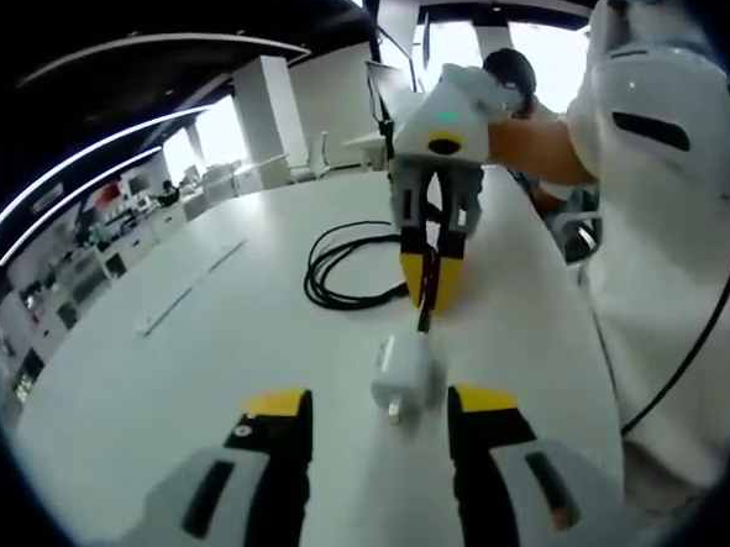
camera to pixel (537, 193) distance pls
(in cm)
72.1 centimetres
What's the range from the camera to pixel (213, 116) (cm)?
408.9 centimetres
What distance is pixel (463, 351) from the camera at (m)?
0.195 metres
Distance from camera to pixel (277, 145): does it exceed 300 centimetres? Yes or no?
yes
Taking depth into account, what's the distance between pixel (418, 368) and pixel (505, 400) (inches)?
3.1 inches
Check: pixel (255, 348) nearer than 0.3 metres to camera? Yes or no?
yes
